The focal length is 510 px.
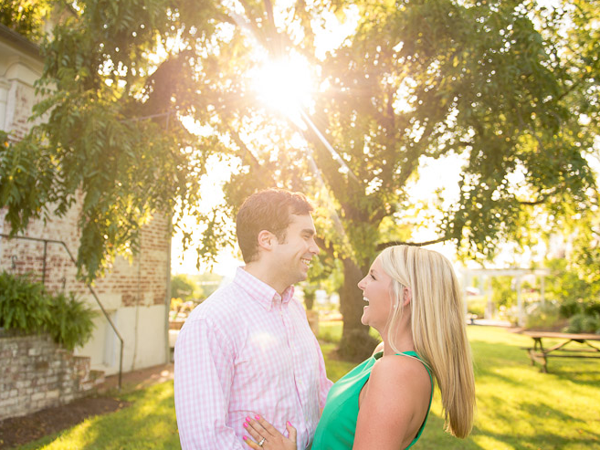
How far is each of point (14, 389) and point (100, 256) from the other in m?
2.30

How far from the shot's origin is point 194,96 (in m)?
8.38

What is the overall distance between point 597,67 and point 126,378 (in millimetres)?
10642

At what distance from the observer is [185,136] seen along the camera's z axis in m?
8.30

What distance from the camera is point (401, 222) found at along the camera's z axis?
12.8 meters

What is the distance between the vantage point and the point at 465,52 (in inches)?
266

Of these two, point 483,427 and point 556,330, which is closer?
point 483,427

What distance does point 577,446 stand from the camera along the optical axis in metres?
6.91

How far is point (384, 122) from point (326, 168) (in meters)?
1.95

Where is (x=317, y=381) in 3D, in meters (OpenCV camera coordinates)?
(0.08, 0.78, 2.55)

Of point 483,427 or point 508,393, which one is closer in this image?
point 483,427

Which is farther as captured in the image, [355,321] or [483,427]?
[355,321]

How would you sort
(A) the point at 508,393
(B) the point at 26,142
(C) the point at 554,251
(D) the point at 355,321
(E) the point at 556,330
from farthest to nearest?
1. (C) the point at 554,251
2. (E) the point at 556,330
3. (D) the point at 355,321
4. (A) the point at 508,393
5. (B) the point at 26,142

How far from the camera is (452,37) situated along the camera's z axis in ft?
23.7

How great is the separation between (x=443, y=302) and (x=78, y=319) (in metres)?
7.95

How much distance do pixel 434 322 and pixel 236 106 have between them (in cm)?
701

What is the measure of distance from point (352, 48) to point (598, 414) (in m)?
7.11

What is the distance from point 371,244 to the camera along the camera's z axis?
8.74 m

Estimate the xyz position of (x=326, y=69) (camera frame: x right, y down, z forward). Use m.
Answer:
(0.46, -2.70, 8.82)

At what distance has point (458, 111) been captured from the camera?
725 cm

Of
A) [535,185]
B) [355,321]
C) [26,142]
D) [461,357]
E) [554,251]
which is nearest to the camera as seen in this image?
[461,357]

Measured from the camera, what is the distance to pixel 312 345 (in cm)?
260

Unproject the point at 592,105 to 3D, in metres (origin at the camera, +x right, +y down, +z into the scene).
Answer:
(5.13, -2.11, 9.16)
